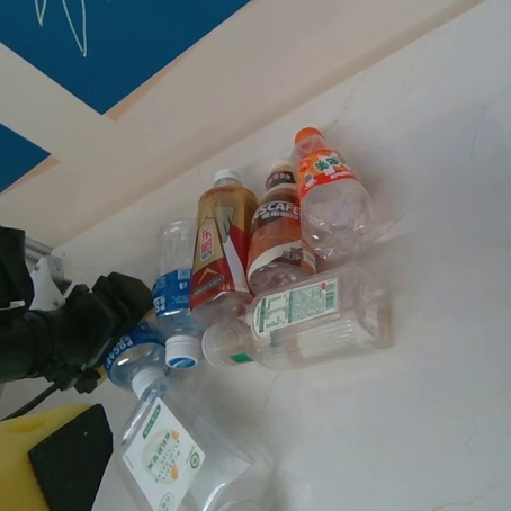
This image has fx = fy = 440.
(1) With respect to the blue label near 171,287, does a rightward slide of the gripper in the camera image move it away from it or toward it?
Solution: away from it
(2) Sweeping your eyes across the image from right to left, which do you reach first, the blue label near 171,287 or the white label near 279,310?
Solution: the white label
